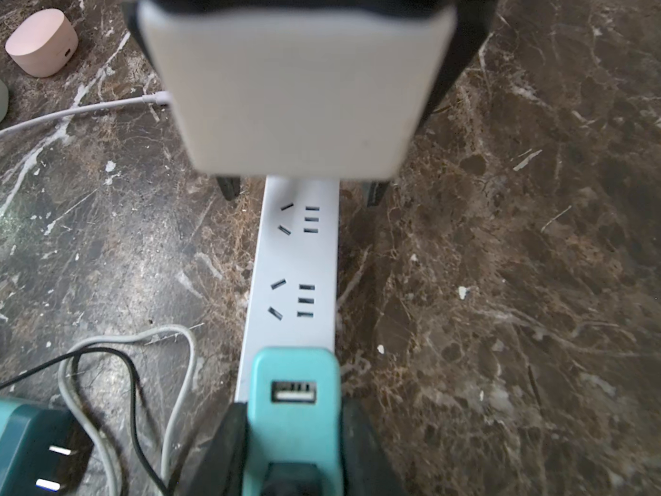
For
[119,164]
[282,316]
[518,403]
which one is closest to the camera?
[282,316]

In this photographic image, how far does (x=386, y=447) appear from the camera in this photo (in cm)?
16.2

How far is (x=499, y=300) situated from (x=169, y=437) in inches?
7.37

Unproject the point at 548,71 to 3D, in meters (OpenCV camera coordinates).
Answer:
(0.166, -0.128, 0.264)

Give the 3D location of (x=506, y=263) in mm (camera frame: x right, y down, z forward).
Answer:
(101, 8, 202)

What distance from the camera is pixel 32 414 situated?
5.38 inches

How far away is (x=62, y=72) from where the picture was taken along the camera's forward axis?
0.839ft

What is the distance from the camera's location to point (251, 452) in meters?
0.081

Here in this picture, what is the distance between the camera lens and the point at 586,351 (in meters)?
0.185

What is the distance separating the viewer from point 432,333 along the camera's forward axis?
18.4cm

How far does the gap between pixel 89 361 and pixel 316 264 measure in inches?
5.50

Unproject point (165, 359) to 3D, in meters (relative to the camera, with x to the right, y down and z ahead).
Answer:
(-0.093, 0.058, 0.171)

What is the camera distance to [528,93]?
25.4 centimetres

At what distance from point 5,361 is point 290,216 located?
183 mm

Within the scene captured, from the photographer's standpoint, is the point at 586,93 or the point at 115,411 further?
the point at 586,93

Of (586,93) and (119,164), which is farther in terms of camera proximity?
(586,93)

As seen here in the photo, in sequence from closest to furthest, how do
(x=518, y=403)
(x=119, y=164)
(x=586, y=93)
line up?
(x=518, y=403)
(x=119, y=164)
(x=586, y=93)

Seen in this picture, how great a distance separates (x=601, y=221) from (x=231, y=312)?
229mm

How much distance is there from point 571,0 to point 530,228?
22.7 cm

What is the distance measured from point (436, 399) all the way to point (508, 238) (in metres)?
0.100

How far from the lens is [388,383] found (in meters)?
0.173

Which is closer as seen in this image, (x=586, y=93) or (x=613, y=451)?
(x=613, y=451)

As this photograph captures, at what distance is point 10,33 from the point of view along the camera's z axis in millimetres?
276
